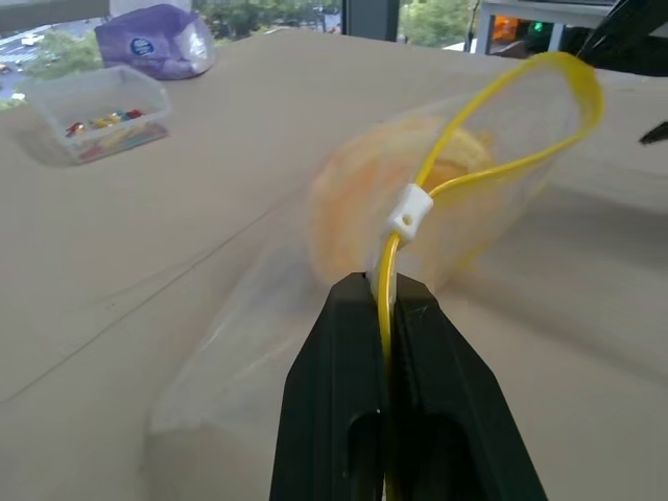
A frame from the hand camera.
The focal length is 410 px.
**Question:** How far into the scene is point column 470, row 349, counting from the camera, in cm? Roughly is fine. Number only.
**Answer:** 7

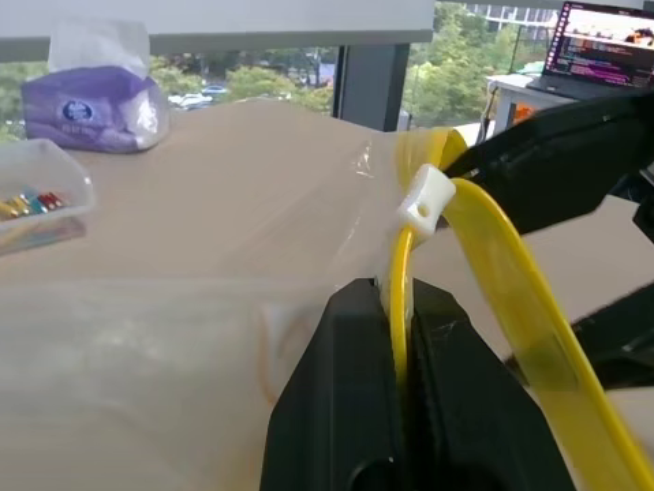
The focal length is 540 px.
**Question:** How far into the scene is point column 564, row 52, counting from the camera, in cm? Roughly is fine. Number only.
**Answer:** 102

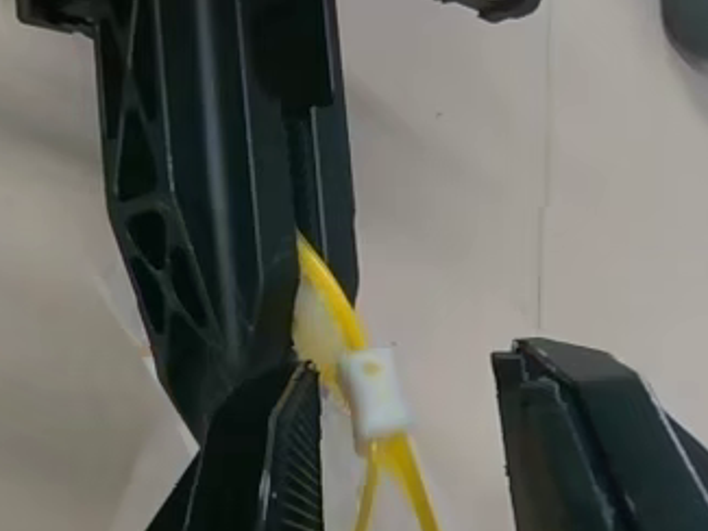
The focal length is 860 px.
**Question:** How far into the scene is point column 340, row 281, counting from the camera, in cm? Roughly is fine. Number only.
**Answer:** 12

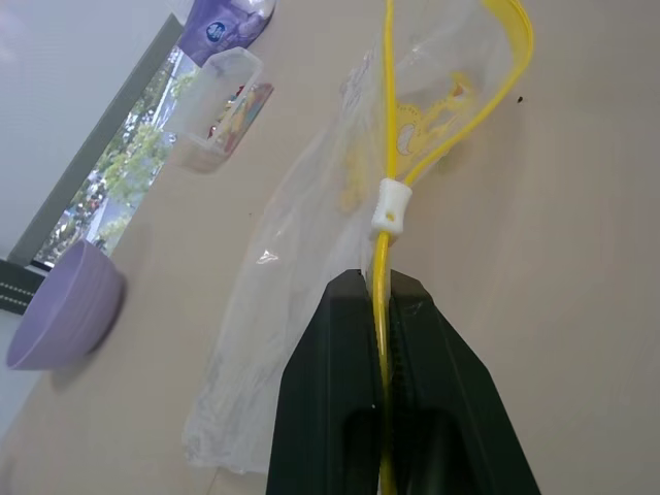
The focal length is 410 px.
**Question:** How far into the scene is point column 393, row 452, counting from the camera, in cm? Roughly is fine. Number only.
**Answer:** 7

